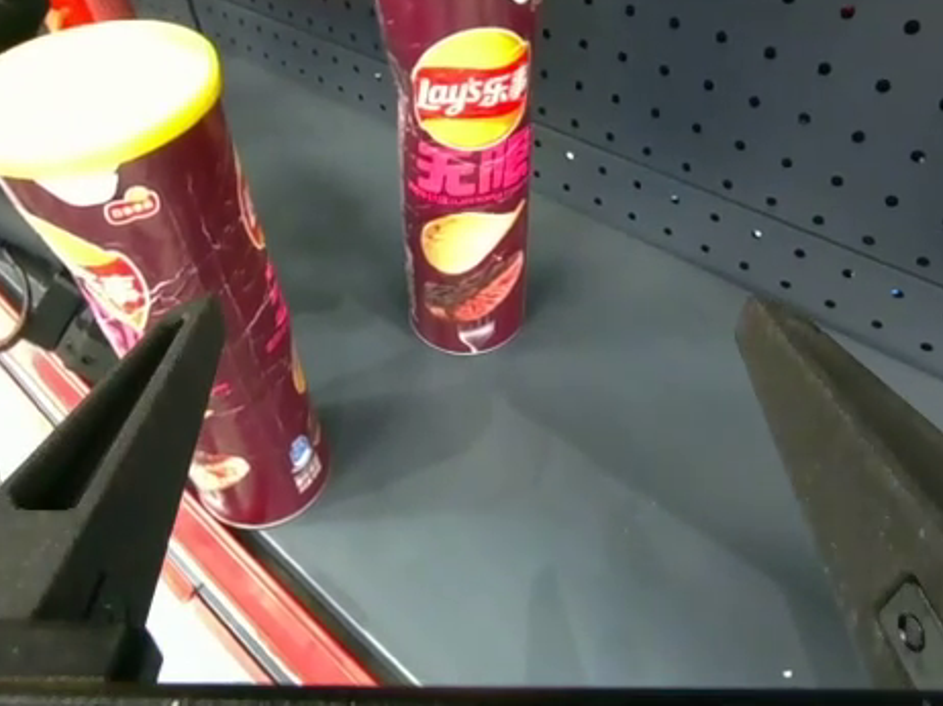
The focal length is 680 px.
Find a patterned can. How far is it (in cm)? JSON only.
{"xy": [113, 164], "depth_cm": 16.4}
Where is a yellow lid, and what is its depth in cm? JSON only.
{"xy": [98, 90], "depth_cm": 17.3}
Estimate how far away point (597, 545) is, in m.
0.294
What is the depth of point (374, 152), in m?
0.509
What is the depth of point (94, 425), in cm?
8.8
